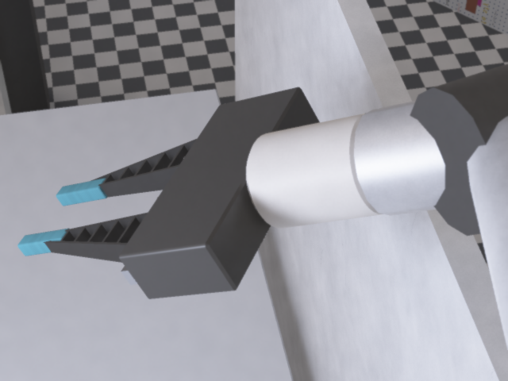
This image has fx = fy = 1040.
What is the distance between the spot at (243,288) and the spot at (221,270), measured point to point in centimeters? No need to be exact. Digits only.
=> 59
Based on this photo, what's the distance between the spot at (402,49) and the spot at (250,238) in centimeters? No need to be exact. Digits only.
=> 187
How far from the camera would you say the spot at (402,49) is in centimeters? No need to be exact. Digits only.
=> 233
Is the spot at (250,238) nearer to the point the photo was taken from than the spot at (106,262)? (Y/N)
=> Y
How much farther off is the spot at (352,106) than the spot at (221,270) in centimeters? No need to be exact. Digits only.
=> 24
